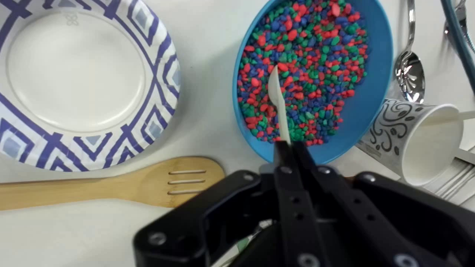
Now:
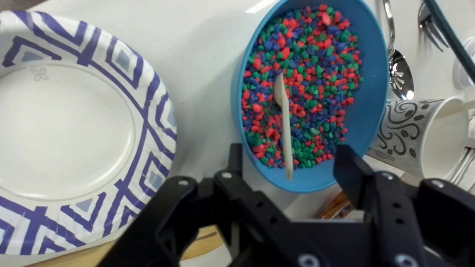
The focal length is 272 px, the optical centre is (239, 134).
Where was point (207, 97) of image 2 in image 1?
[214, 66]
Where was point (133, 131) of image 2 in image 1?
[143, 83]
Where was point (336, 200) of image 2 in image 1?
hidden
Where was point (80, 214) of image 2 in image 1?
[88, 146]
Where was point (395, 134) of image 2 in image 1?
[385, 131]
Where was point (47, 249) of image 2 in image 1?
[57, 167]
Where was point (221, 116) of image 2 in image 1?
[225, 86]
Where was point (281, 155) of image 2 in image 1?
[273, 131]
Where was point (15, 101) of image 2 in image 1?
[48, 40]
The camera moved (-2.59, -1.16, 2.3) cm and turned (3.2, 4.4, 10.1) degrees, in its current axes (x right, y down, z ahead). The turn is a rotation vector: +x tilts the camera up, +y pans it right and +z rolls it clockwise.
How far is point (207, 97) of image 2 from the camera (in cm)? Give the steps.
Same point in image 1: (214, 66)
Lens distortion: small
Without the rotation = (214, 66) rotated by (-3.2, -4.4, -10.1) degrees = (183, 88)
Parallax in x = 183 - 207 = -24 px
Pixels from centre = 183 - 239 = -56 px
Depth = (focal length × move right - pixels from centre × move ahead) / parallax = (272 × (-2.59) - (-56) × 2.3) / (-24) = (-704.48 - (-128.8)) / (-24) = -575.68 / (-24) = 24.0 cm
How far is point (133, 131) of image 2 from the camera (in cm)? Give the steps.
Same point in image 1: (143, 83)
Lens distortion: small
Without the rotation = (143, 83) rotated by (-3.2, -4.4, -10.1) degrees = (113, 117)
Parallax in x = 113 - 133 = -20 px
Pixels from centre = 113 - 239 = -126 px
Depth = (focal length × move right - pixels from centre × move ahead) / parallax = (272 × (-2.59) - (-126) × 2.3) / (-20) = (-704.48 - (-289.8)) / (-20) = -414.68 / (-20) = 20.7 cm
